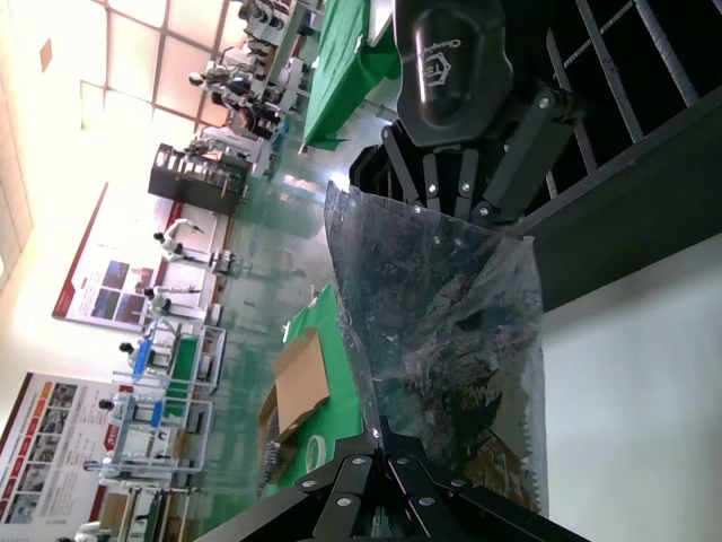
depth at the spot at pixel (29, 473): 20.0 feet
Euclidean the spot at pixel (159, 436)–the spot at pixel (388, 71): 20.3 feet
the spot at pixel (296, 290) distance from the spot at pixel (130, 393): 11.4 feet
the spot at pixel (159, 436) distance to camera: 20.2 feet
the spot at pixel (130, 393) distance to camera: 19.8 feet
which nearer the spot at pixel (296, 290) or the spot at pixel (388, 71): the spot at pixel (388, 71)
